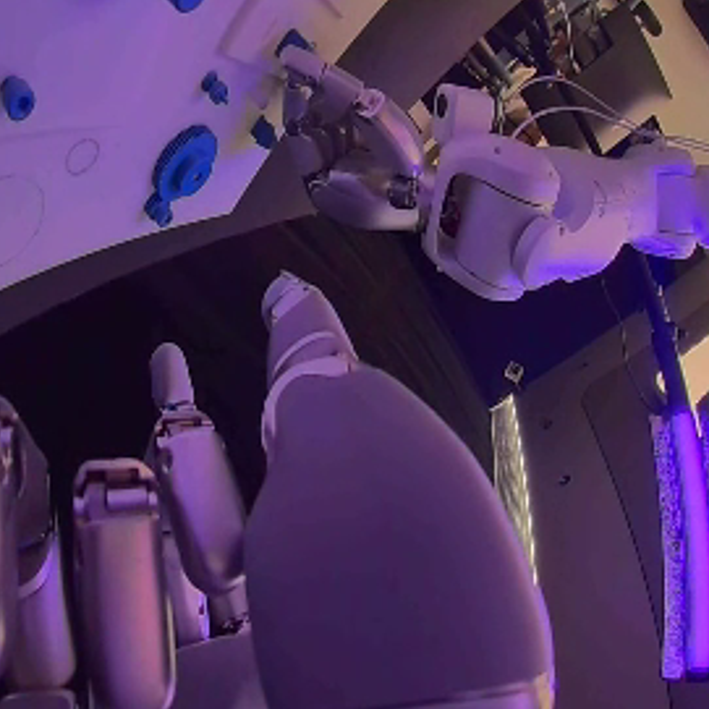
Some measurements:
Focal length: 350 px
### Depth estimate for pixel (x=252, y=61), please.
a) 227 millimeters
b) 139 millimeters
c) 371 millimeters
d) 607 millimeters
a

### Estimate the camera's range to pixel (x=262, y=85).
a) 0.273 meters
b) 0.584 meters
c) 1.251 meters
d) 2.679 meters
a

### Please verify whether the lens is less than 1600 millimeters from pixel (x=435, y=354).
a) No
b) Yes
a

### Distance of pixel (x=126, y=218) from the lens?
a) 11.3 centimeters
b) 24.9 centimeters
b

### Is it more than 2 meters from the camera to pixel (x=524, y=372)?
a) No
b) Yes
b

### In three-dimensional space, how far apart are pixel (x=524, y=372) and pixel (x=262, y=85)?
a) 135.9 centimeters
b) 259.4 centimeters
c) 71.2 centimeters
b

